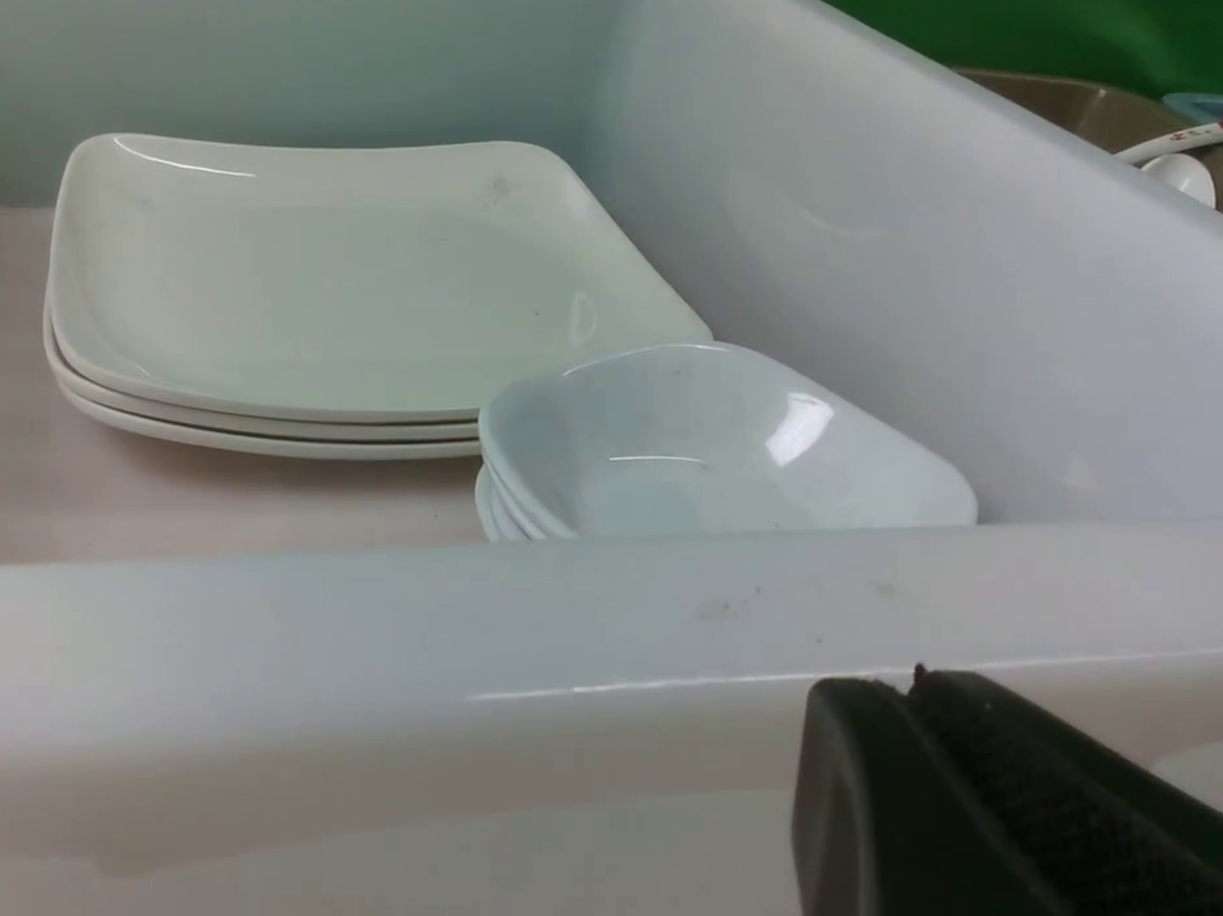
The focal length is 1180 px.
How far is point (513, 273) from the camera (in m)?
0.52
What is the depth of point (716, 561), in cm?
15.1
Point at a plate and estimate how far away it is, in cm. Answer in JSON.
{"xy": [299, 285], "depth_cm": 49.0}
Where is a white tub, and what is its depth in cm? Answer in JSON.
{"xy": [422, 724], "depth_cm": 13.1}
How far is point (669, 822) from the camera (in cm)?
15.0
